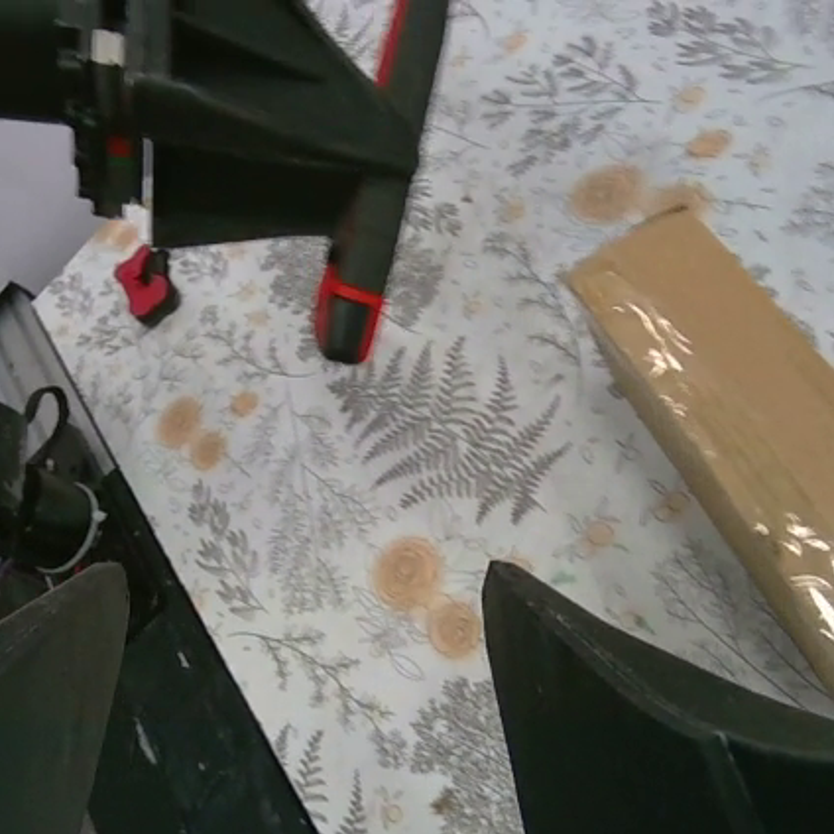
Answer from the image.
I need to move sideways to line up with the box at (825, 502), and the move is 16 cm right.
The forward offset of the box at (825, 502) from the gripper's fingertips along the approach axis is 6 cm.
